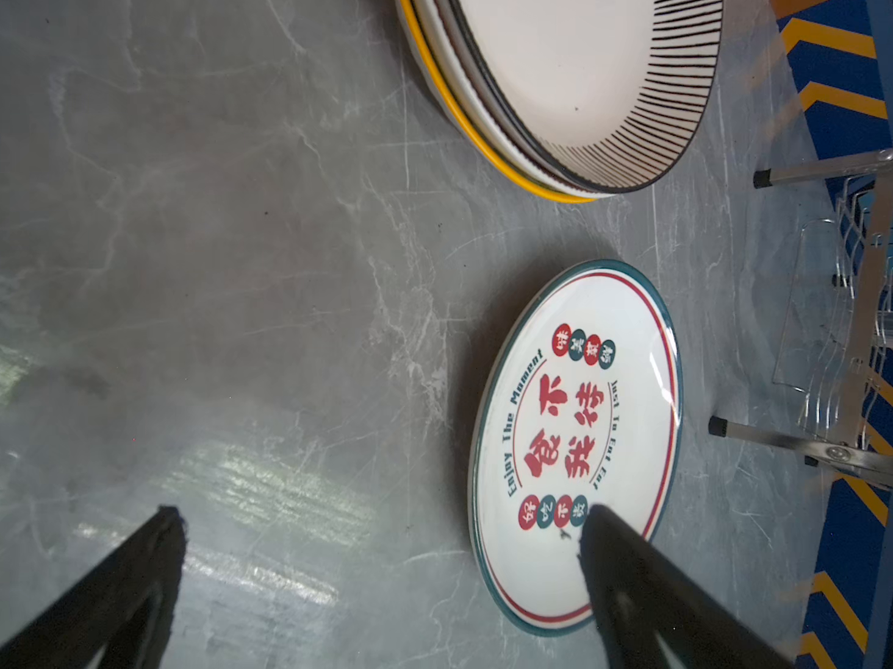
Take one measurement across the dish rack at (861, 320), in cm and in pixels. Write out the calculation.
True size: about 23.9 cm
Edges: (847, 156), (847, 473)
Apparent size = 473 - 156 = 317 px
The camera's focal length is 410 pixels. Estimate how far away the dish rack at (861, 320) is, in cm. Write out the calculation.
Depth = focal length * true size / apparent size = 410 * 23.9 / 317 = 30.9 cm
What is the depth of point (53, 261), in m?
0.12
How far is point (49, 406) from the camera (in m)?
0.12
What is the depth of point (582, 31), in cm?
20.9
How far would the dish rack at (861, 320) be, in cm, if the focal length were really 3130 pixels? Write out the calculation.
Depth = focal length * true size / apparent size = 3130 * 23.9 / 317 = 236.0 cm
